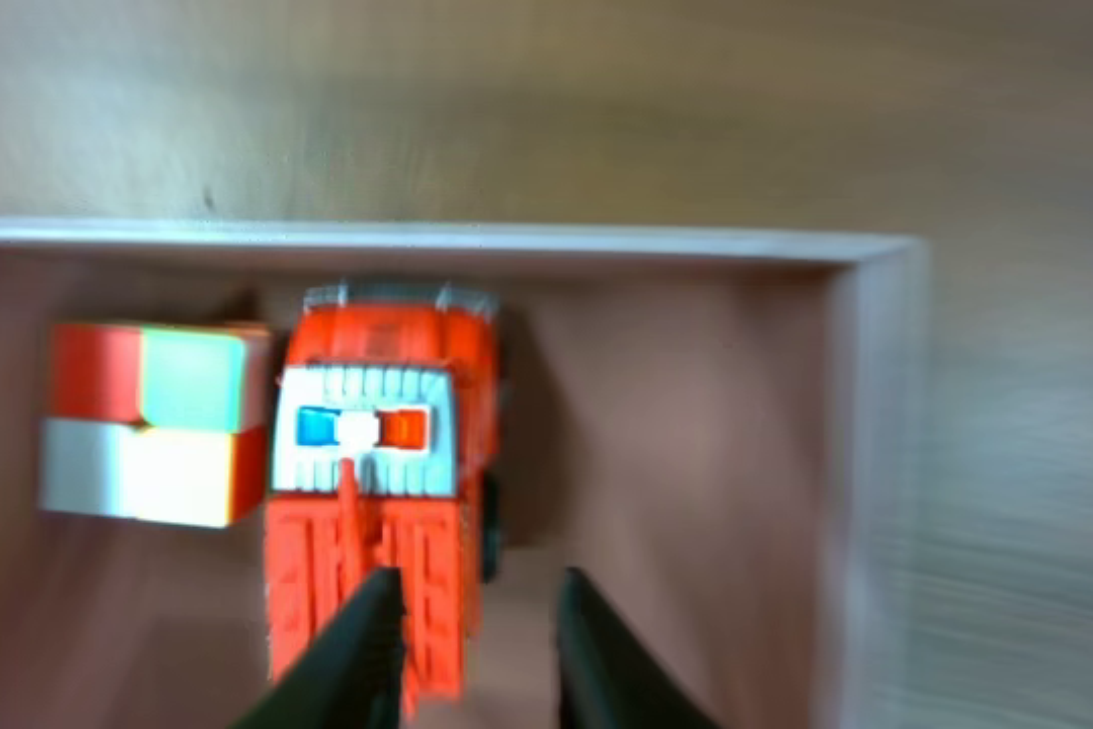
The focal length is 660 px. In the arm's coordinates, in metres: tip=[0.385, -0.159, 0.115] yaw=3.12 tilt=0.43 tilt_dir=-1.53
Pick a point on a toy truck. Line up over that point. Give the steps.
Toy truck: at (383, 499)
Spot straight below the gripper: (492, 457)
Error right in the image ≈ -0.023 m
Error up in the image ≈ 0.003 m
Image right, in the arm's axes = (cos(yaw), sin(yaw)) = (cos(3.12), sin(3.12)) = (-1.000, 0.022)
Image up, in the arm's axes = (-sin(yaw), cos(yaw)) = (-0.022, -1.000)
Move = error right × image right + error up × image up = -0.023 × (-1.000, 0.022) + 0.003 × (-0.022, -1.000) = (0.023, -0.004) m
Goal = tip + move = (0.385, -0.159) + (0.023, -0.004) = (0.408, -0.163) m
Length of the move = √(0.023² + (-0.004)²) = 0.023 m
Lined up before the move (within 0.02 m)? 0.023 ≥ 0.02, so no
